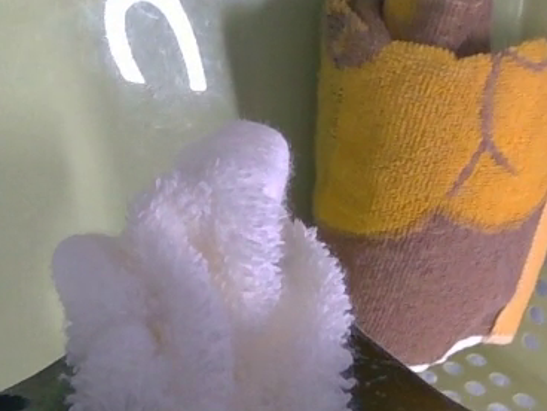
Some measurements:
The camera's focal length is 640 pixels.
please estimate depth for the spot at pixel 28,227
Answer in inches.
8.4in
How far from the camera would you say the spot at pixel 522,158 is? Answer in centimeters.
20.7cm
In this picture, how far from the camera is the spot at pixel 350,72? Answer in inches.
7.5in
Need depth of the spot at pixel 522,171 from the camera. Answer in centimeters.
21.1cm
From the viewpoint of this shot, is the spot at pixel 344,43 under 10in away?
yes
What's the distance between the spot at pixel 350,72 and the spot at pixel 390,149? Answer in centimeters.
2.6cm
